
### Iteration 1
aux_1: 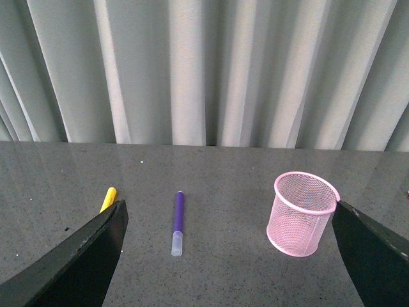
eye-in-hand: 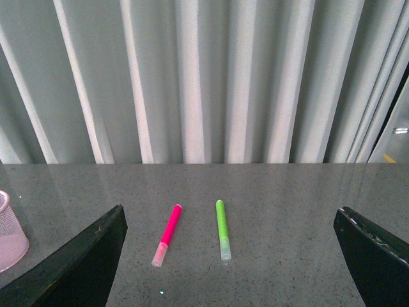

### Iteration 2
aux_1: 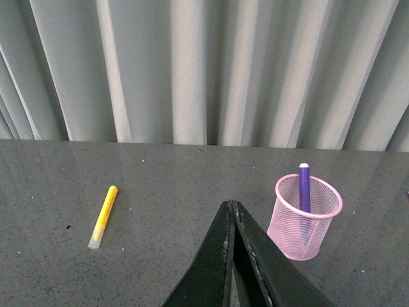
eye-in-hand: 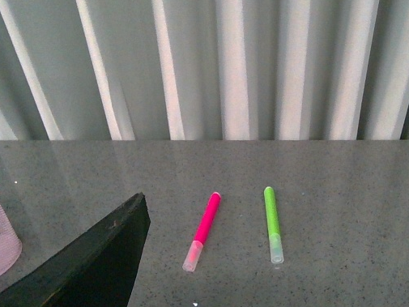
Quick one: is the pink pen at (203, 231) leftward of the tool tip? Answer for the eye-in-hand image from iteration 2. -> yes
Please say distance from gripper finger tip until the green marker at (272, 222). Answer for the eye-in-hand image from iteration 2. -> 36.3 cm
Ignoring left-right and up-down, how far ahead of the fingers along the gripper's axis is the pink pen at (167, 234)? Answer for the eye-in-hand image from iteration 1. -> 23.3 cm
